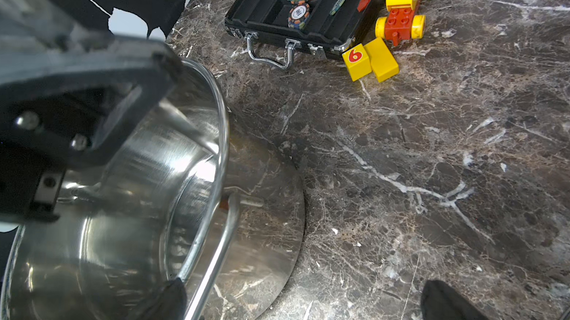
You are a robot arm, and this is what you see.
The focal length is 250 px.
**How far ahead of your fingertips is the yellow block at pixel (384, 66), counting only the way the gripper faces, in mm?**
About 275 mm, forward only.

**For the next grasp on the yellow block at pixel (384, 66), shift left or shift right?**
My answer: right.

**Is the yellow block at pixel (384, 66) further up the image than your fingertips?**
Yes.

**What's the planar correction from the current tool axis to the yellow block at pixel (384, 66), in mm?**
Go 110 mm right and 36 mm up.

